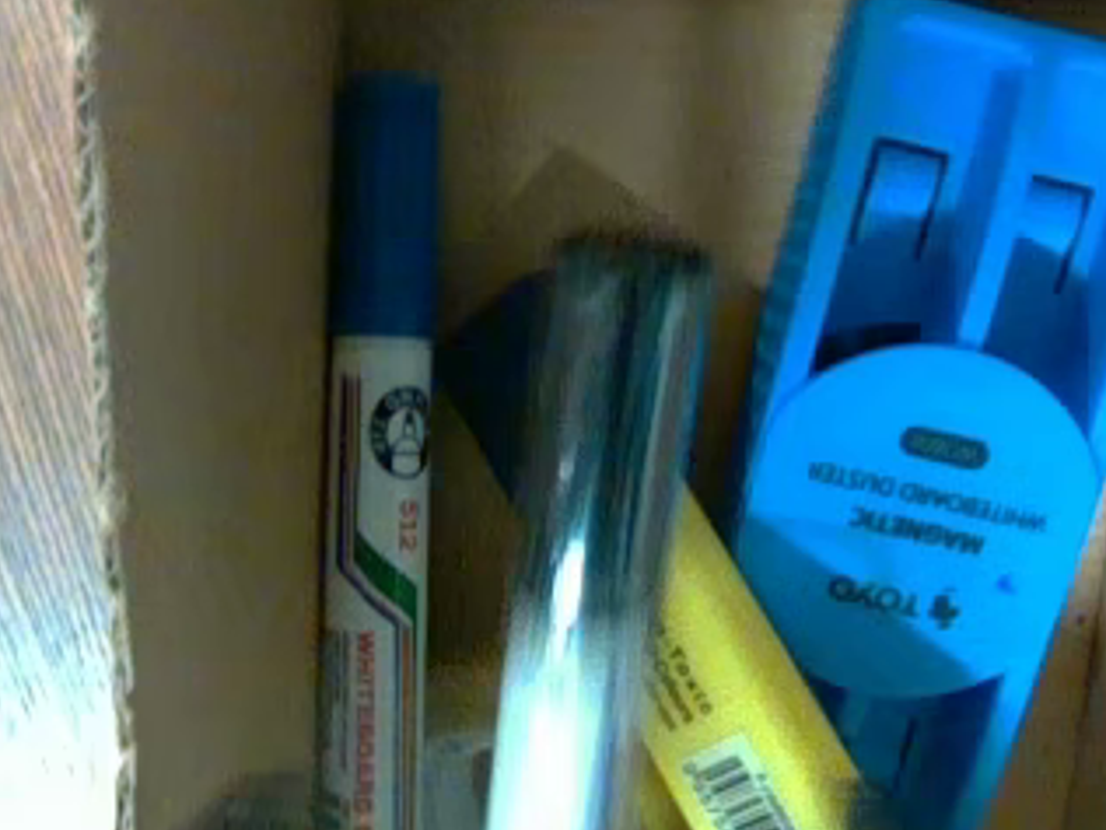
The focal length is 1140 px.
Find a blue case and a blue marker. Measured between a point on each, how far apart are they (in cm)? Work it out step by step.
Blue case: pixel (1016, 138), depth ≈ 16.3 cm
Blue marker: pixel (386, 110), depth ≈ 16.8 cm
Difference across the image ≈ 9.2 cm
Depth difference = 16.8 - 16.3 = 0.5 cm
Total distance = sqrt(difference across the image^2 + depth difference^2) = sqrt(9.2^2 + 0.5^2) = 9.2 cm
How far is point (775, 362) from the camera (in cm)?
16.6
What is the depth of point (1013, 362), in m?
0.169
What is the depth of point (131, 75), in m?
0.094
